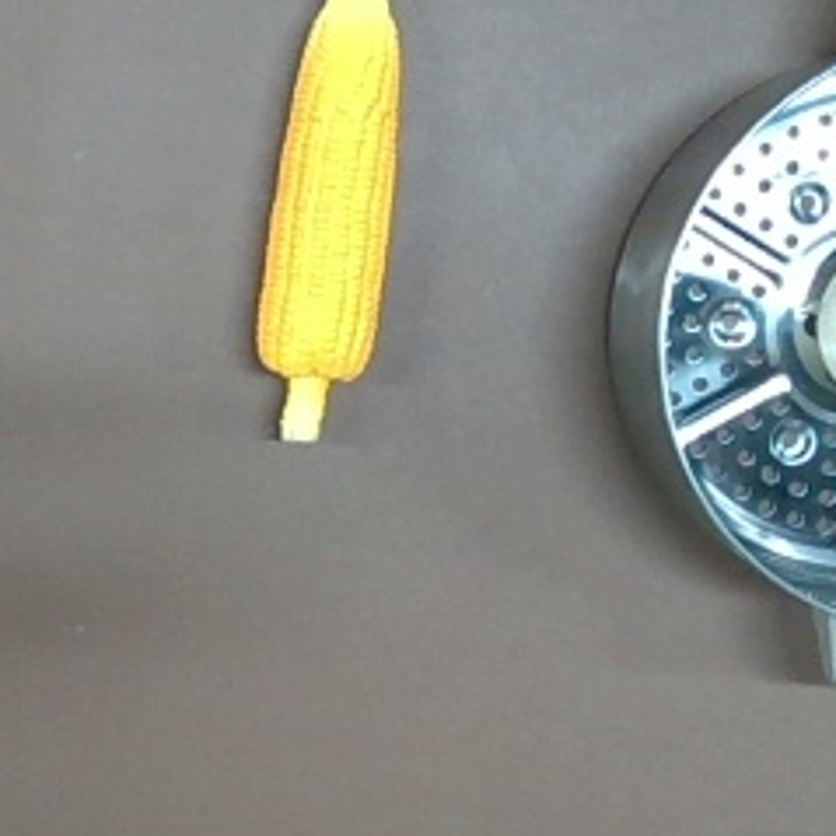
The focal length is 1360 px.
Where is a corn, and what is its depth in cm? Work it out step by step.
Location: (330, 215)
Edge pixels: (278, 186), (389, 200)
Span in the image = √((389 − 278)² + (200 − 186)²) = 112 px
Physical span ≈ 4.6 cm
Depth = focal length × physical span ÷ span in the image = 1360 × 4.6 ÷ 112 = 55.9 cm
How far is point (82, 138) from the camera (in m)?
0.594
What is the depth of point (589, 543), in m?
0.619
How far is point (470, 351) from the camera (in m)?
0.606
